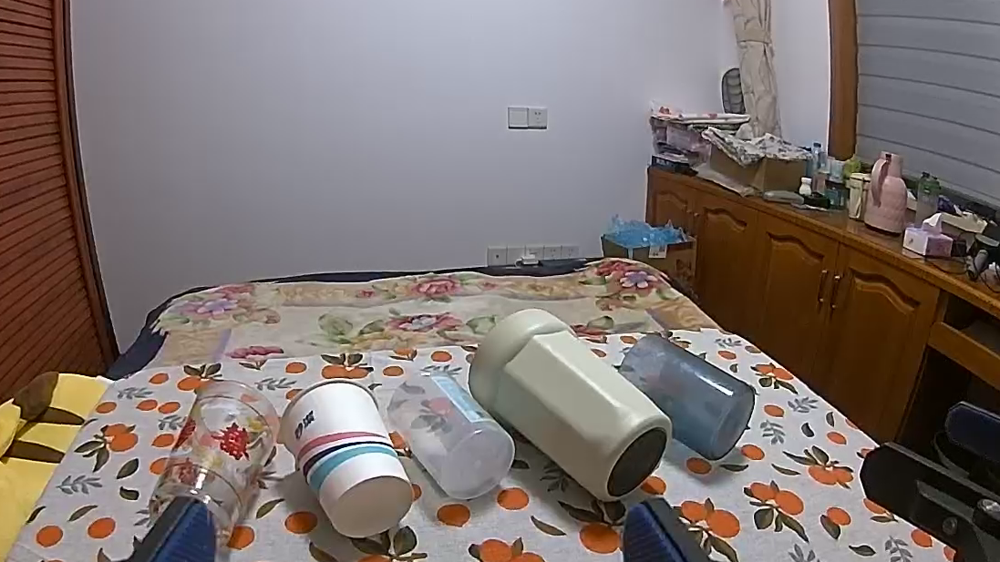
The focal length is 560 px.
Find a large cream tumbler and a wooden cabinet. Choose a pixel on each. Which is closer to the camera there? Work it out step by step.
Large cream tumbler: pixel (566, 415), depth ≈ 33.8 cm
Wooden cabinet: pixel (835, 291), depth ≈ 130.0 cm
Depths: 33.8 < 130.0
Closer to the camera: large cream tumbler
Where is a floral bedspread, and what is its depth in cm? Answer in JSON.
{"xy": [426, 311], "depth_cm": 135.4}
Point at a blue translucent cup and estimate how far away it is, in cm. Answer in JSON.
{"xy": [689, 395], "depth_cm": 37.2}
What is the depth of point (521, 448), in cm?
40.3
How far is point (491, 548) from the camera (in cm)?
31.3
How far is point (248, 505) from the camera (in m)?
0.35
